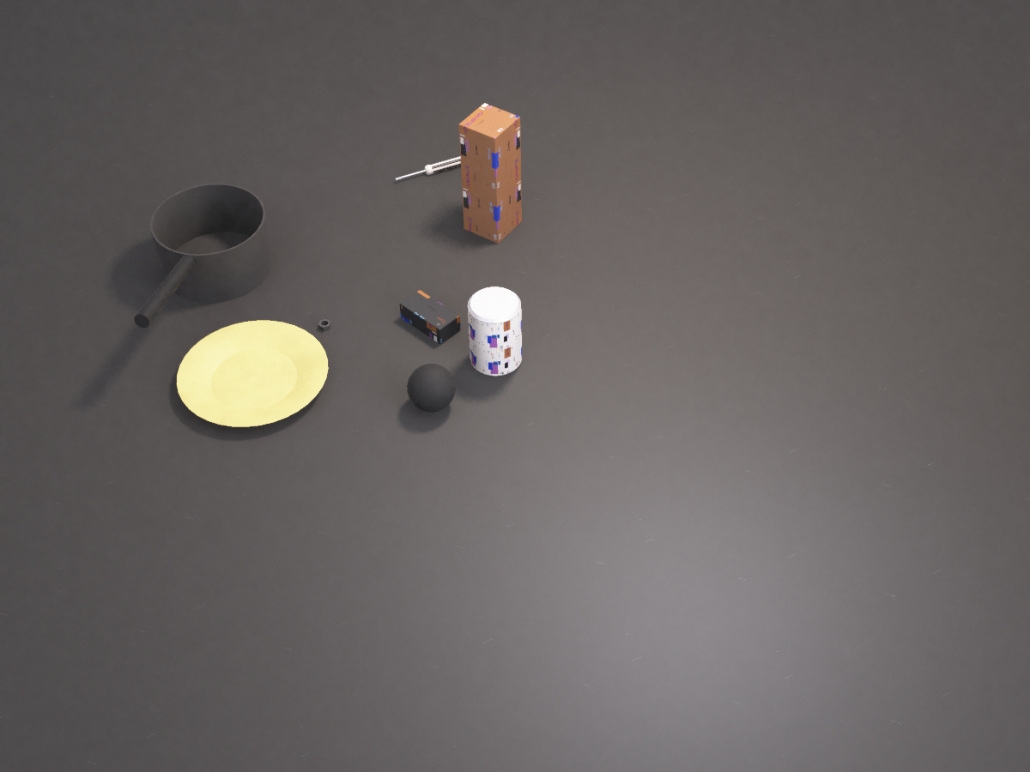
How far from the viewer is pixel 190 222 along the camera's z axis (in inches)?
87.48

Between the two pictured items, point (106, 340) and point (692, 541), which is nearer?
point (692, 541)

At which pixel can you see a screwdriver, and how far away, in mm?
(438, 166), 2346 mm

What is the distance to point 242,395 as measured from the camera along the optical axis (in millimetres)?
2000

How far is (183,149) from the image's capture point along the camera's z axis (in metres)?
2.414

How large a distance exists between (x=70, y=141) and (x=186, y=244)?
1.227 feet

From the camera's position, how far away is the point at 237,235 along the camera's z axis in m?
2.247

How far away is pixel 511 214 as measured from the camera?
87.60 inches

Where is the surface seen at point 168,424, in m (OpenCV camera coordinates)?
(-0.477, 0.053, 1.970)

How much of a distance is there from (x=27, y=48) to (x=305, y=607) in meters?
1.417

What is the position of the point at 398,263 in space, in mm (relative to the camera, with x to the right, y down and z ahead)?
(-179, -188, 2199)

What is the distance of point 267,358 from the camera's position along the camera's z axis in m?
2.051

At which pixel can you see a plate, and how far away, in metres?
[252,373], 2.031 metres

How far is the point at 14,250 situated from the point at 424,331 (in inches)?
26.83

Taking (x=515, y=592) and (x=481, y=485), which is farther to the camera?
(x=481, y=485)

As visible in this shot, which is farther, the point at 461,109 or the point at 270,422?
the point at 461,109

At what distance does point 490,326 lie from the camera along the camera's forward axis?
6.403ft

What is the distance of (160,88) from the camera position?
8.341ft

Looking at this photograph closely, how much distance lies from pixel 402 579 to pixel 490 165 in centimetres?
67.5
